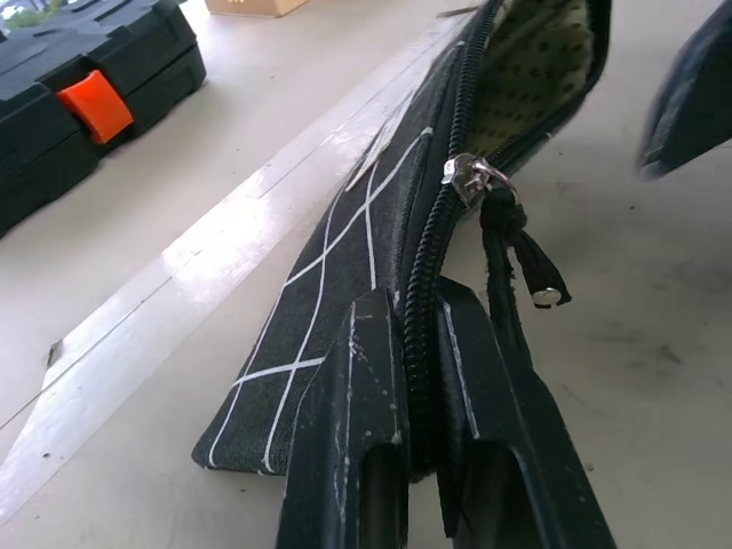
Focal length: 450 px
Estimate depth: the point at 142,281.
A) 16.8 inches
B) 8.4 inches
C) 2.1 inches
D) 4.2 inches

B) 8.4 inches

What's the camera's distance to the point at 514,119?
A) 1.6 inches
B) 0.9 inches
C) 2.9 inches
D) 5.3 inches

D) 5.3 inches

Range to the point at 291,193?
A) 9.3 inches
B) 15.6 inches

A) 9.3 inches

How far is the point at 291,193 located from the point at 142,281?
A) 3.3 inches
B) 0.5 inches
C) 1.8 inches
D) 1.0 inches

A) 3.3 inches

